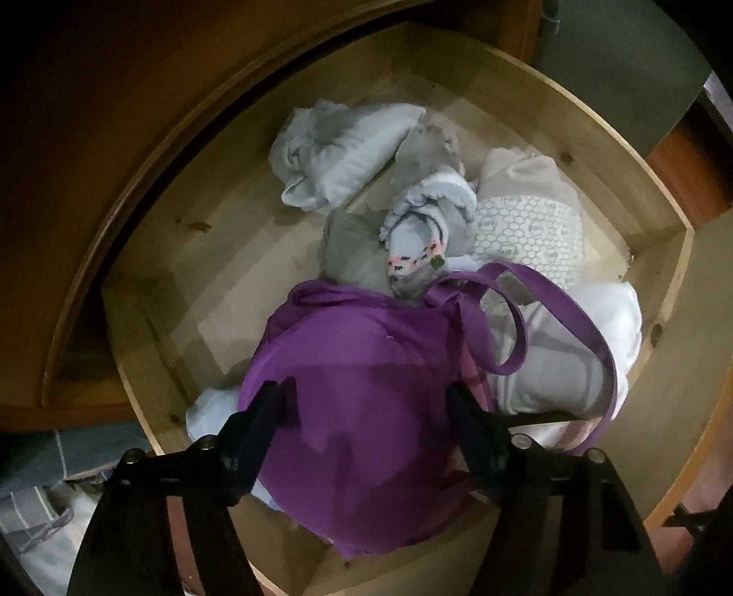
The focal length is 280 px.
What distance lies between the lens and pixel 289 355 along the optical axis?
0.12 meters

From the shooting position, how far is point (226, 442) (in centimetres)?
7.1

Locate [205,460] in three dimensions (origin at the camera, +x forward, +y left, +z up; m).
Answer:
(0.063, 0.046, -0.043)

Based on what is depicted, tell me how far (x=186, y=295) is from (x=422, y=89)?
290mm

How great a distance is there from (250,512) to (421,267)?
0.19m

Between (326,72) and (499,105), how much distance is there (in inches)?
5.68

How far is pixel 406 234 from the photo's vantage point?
0.435 ft

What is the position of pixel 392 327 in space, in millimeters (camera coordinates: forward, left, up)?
(114, -11, -6)

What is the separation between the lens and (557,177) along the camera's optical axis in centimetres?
12.5

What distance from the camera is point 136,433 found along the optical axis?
159mm

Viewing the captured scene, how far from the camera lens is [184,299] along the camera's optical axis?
0.703 ft

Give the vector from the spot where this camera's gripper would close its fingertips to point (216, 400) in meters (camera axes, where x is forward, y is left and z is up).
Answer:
(0.023, 0.092, -0.021)

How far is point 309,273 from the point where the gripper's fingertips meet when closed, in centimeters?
9.8

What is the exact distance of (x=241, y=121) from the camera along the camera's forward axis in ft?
0.51

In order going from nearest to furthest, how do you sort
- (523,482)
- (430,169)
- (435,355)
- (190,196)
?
1. (523,482)
2. (435,355)
3. (430,169)
4. (190,196)

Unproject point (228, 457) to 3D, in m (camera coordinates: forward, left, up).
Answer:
(0.066, 0.039, -0.041)

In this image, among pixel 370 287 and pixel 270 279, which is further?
pixel 270 279

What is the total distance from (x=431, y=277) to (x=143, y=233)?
211 mm

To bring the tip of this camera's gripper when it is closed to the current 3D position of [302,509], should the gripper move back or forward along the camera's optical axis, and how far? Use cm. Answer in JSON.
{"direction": "back", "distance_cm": 3.2}

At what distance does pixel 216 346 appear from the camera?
202mm

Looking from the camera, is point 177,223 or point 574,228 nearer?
point 574,228

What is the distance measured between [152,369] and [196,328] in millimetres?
54

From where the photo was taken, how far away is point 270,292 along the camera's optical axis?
20.0 centimetres

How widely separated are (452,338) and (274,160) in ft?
0.58

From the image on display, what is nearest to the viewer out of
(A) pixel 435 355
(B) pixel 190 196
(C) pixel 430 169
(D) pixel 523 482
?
(D) pixel 523 482

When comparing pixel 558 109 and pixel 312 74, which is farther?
pixel 312 74

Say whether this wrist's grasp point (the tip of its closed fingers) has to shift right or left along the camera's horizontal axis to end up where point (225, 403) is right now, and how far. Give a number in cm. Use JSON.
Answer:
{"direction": "left", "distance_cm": 8.6}
